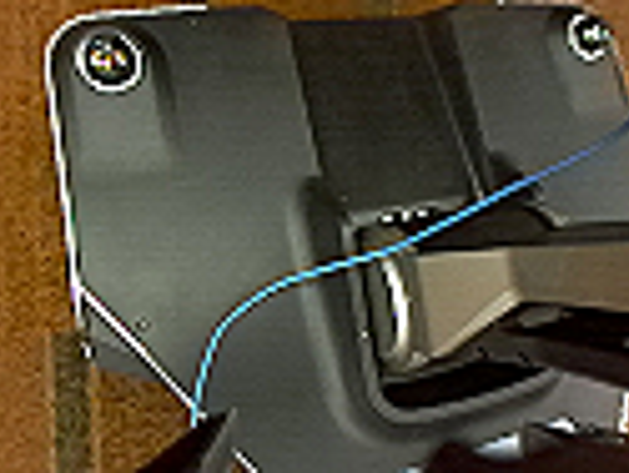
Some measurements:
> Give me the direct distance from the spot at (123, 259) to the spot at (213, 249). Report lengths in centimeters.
7.6cm
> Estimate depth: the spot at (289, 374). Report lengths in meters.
0.397m
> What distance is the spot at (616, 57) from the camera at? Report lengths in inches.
22.4in
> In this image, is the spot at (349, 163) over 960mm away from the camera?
no
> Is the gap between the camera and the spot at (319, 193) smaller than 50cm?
yes
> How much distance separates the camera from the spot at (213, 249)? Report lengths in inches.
15.7in
